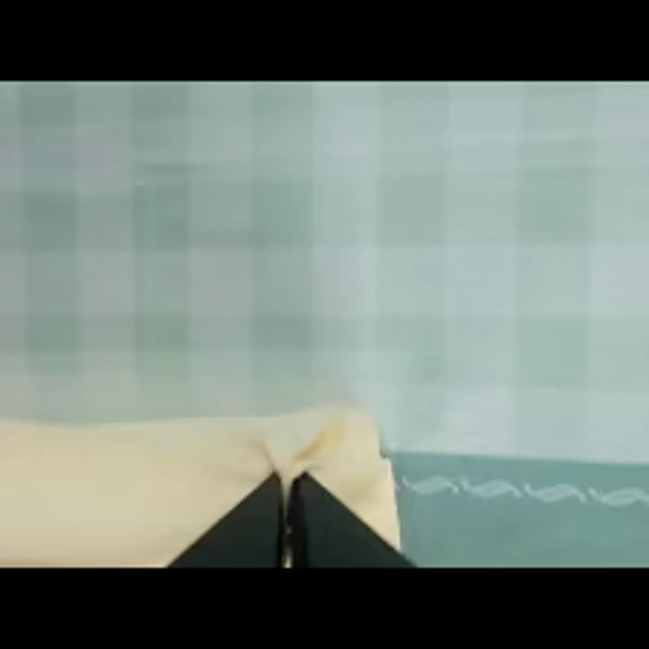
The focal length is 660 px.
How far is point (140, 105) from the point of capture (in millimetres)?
432

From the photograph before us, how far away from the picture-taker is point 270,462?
16.73 inches

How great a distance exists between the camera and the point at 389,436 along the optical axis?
0.409 metres

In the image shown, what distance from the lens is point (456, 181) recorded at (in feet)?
1.290

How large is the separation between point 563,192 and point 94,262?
0.295 m

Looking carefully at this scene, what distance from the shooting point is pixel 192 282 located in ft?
1.414

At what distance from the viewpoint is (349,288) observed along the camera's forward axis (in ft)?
1.344

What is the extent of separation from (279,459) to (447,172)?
20.3 centimetres

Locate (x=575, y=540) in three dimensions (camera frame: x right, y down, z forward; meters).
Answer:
(0.170, 0.104, 0.386)

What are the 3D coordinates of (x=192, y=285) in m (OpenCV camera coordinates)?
(-0.057, -0.050, 0.431)

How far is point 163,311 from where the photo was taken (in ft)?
1.432

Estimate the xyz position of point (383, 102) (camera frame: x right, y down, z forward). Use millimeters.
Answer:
(62, -156, 399)

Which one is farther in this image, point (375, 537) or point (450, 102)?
point (450, 102)

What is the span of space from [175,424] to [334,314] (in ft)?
0.421

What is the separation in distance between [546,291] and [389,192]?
108 mm

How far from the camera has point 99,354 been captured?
1.471 feet

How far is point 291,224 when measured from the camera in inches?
16.36

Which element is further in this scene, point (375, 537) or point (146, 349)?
point (146, 349)

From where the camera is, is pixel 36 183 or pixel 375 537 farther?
pixel 36 183

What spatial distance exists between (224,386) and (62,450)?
12.3 cm

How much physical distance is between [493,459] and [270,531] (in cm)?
27.8
